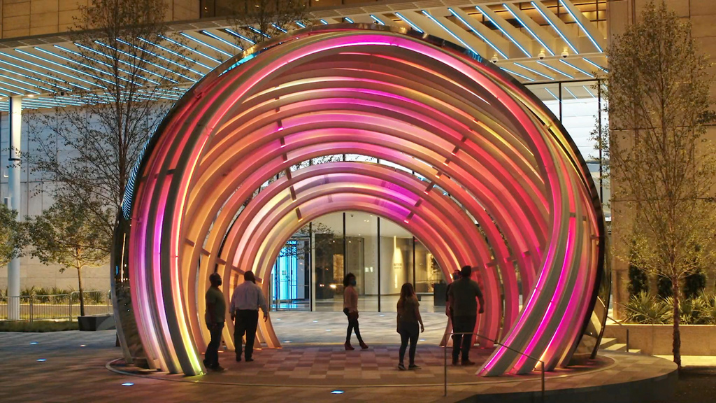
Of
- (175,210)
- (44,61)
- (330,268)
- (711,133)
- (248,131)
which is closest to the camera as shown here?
(175,210)

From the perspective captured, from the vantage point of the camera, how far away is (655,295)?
19.3 metres

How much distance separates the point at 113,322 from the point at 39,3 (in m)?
9.13

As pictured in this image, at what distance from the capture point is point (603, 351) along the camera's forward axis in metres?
14.5

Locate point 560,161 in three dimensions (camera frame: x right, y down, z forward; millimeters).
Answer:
(2782, -543, 11781)

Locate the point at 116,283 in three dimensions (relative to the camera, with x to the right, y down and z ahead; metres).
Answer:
(-3.30, 1.12, 11.70)

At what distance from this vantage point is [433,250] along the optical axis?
18094 millimetres

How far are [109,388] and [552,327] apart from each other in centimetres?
565

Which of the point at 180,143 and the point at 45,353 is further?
the point at 45,353

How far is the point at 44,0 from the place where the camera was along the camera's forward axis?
23859mm

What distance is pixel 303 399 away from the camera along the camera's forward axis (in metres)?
9.55

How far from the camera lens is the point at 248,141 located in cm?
1418

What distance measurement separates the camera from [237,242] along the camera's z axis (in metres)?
16.1

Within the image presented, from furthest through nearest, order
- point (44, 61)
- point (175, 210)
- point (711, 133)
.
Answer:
point (44, 61) > point (711, 133) > point (175, 210)

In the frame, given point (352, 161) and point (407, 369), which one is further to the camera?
point (352, 161)

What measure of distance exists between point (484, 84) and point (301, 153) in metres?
5.01

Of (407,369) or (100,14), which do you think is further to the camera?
(100,14)

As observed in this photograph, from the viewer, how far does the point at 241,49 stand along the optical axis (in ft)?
71.5

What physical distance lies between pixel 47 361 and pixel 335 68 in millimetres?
6837

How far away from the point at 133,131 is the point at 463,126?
7.91 m

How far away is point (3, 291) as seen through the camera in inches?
1371

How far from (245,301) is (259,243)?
388 cm

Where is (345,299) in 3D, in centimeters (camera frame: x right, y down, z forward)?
(-23, 187, 1644)
